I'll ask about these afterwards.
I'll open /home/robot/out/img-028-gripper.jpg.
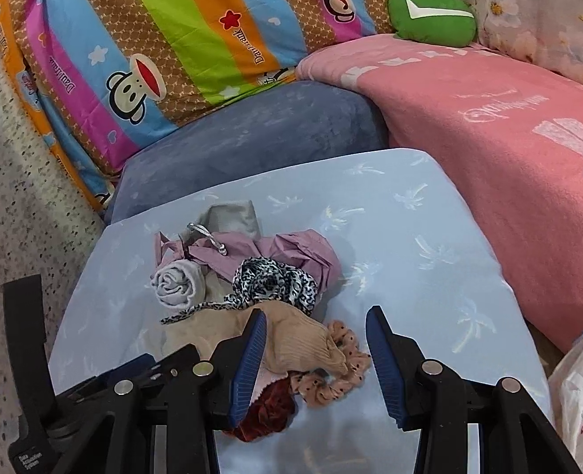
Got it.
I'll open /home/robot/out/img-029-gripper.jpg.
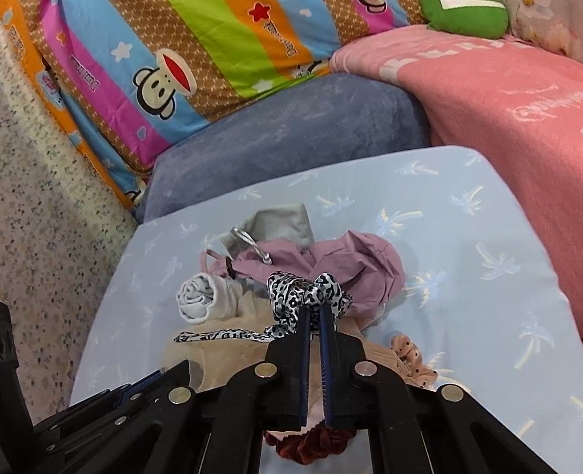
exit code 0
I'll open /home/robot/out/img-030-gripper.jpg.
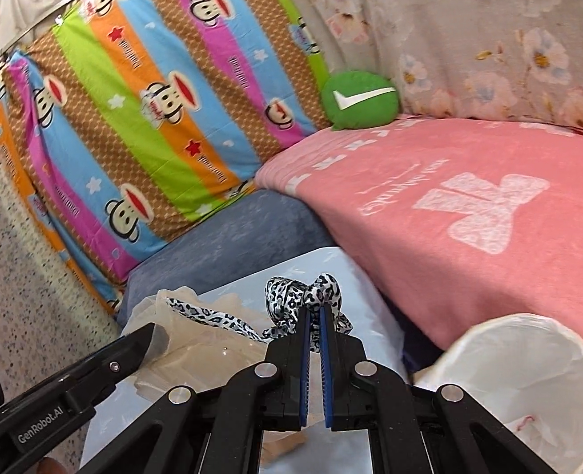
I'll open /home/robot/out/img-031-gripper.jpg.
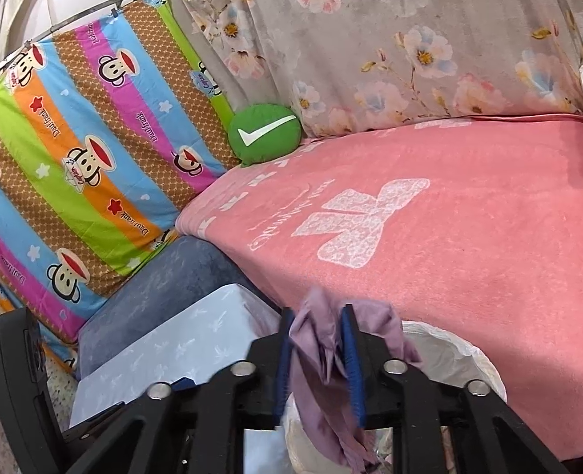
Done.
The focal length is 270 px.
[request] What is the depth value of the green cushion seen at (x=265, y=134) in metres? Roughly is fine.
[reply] 1.22 metres
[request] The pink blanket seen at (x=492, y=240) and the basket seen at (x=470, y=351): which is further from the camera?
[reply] the pink blanket
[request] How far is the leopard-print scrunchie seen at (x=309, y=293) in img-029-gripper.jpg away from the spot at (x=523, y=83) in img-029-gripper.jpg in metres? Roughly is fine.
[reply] 0.58 metres
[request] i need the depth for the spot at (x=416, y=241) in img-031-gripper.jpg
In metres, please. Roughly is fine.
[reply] 0.40 metres
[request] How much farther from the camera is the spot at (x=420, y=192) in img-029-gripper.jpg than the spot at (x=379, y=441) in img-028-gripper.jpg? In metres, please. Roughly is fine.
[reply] 0.15 metres
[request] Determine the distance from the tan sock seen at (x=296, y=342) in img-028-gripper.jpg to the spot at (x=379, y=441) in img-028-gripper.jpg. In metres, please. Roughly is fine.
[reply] 0.10 metres
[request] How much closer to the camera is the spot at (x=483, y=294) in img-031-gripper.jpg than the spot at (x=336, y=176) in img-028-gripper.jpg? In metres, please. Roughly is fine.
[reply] 0.12 metres
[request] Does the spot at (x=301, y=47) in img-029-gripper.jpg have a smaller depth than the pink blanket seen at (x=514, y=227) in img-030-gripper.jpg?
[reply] no
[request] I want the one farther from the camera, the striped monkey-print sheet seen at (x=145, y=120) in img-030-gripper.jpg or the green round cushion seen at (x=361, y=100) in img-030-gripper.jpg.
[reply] the green round cushion
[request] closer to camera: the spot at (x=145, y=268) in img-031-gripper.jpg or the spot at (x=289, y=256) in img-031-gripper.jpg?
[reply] the spot at (x=289, y=256) in img-031-gripper.jpg
